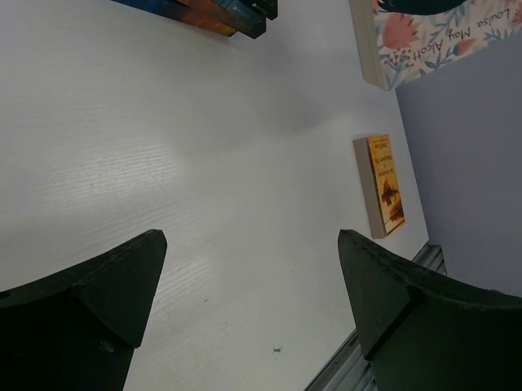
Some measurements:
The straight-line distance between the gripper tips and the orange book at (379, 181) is 44.5cm.
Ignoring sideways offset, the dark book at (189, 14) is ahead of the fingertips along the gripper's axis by 25.8cm.
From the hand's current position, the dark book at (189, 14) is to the left.
